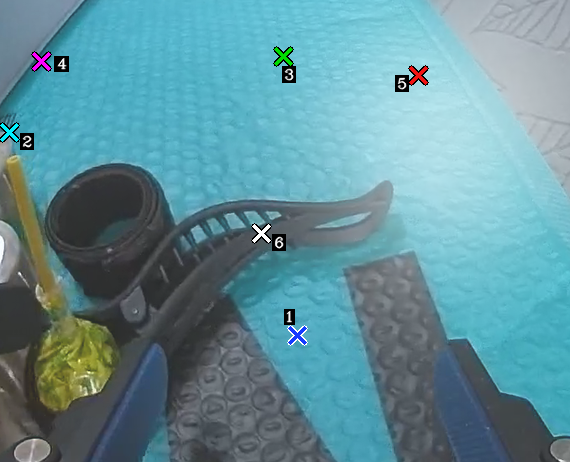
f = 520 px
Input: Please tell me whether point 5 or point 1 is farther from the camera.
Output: point 5
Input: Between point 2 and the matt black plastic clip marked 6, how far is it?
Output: 15.4 centimeters
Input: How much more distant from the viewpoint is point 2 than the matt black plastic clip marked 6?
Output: 6.8 centimeters
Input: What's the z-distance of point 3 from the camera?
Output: 23.9 centimeters
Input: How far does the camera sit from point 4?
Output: 26.4 centimeters
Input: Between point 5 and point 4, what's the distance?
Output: 20.7 centimeters
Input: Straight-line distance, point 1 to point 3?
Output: 14.3 centimeters
